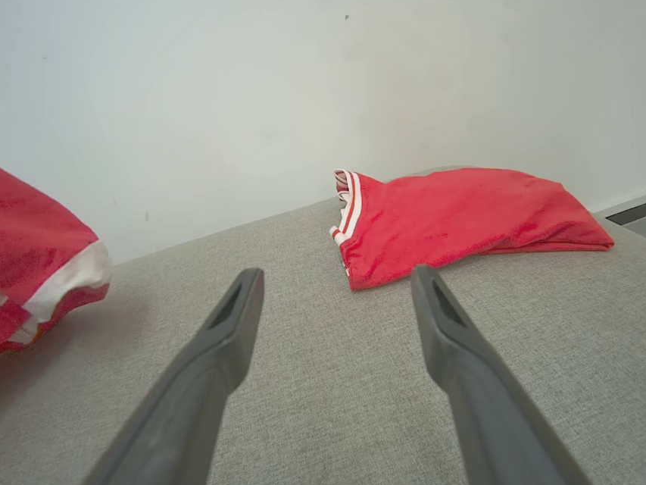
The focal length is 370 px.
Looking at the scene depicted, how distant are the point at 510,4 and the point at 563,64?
146 mm

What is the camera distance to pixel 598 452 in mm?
153

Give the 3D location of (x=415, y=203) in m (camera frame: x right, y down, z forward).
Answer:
(0.084, -0.036, 0.332)

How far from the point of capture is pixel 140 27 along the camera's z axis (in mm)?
512

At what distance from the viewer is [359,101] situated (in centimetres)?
59.4

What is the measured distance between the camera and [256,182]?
2.019 ft

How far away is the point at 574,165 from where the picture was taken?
0.70 metres

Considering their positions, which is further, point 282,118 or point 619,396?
point 282,118

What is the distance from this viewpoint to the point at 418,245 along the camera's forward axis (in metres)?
0.29

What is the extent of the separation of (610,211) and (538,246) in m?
0.65

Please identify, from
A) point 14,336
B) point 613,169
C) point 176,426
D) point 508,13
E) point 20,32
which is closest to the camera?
point 176,426

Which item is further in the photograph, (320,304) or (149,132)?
(149,132)

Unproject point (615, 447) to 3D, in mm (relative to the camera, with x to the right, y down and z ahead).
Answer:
(135, 95, 152)

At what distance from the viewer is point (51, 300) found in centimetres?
24.5

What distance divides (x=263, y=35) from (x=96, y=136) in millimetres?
276

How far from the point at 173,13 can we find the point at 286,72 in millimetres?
159

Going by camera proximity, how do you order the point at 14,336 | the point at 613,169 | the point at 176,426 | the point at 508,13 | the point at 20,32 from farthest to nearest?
the point at 613,169, the point at 508,13, the point at 20,32, the point at 14,336, the point at 176,426

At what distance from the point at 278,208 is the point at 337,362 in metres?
0.44

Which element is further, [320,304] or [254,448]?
[320,304]

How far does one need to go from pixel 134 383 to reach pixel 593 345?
28.9 centimetres

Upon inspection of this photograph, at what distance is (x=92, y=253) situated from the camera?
0.852ft

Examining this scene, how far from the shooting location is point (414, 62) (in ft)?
1.92

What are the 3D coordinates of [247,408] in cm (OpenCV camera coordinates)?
(-4.4, 9.7, 21.3)
